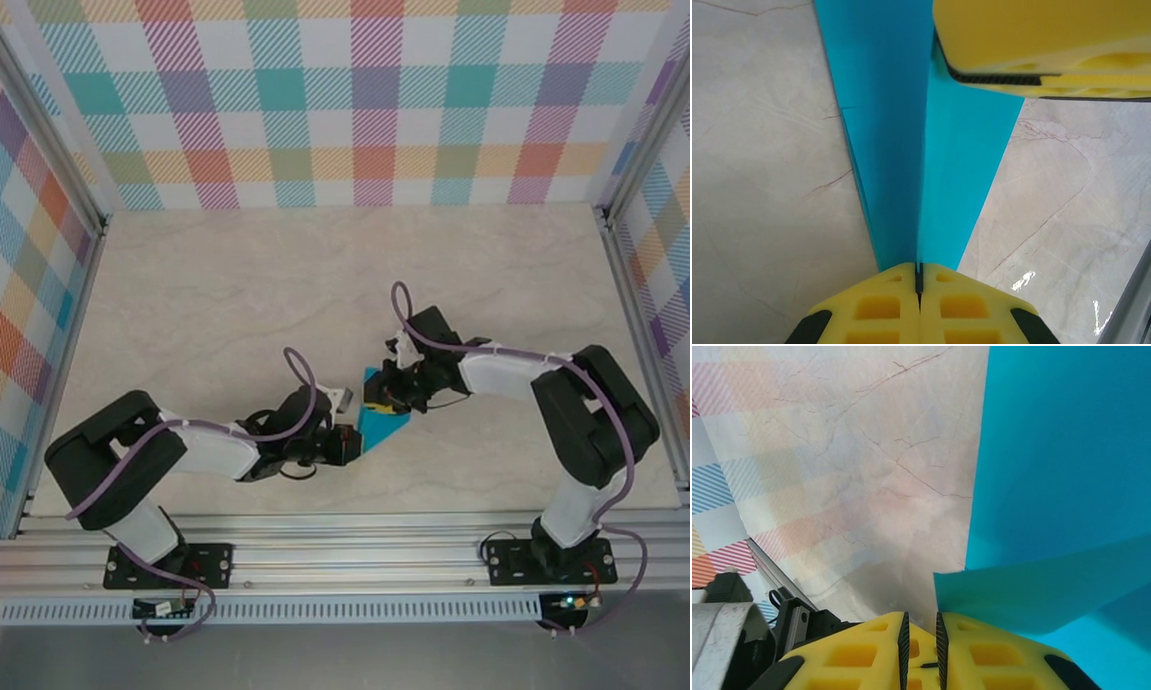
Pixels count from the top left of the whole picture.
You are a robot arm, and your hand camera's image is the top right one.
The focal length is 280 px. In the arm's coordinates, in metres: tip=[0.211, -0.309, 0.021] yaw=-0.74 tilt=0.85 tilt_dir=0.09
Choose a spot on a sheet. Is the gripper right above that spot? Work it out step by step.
Sheet: pixel (900, 143)
Going straight down, the gripper lands at: (909, 276)
Gap right in the image ~ -0.010 m
Gap up in the image ~ 0.044 m
Image right, in the arm's axes = (cos(yaw), sin(yaw)) = (cos(-0.74), sin(-0.74)) = (0.738, -0.674)
Image up, in the arm's axes = (-sin(yaw), cos(yaw)) = (0.674, 0.738)
Move = gap right * image right + gap up * image up = -0.010 * (0.738, -0.674) + 0.044 * (0.674, 0.738) = (0.022, 0.039) m
New position = tip + move = (0.211, -0.309) + (0.022, 0.039) = (0.233, -0.270) m
Length of the move = sqrt(0.022**2 + 0.039**2) = 0.045 m
Lined up (within 0.02 m)? 0.045 >= 0.02, so no
